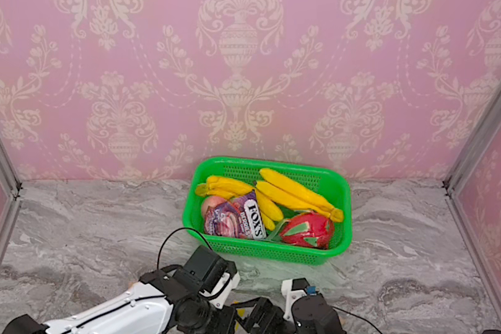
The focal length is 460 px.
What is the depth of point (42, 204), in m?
1.193
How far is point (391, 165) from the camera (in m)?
1.225
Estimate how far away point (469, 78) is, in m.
1.016
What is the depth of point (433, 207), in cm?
118.2
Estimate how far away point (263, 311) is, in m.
0.807
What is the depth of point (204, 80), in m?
1.023
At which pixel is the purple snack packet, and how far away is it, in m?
(240, 216), 1.062 m
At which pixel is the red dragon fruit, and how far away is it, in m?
(307, 229), 1.017 m
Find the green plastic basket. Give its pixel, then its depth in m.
(333, 183), 1.133 m
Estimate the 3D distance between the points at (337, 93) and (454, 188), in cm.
47.0
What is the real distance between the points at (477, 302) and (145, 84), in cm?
87.4
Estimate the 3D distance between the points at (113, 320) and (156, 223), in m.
0.611
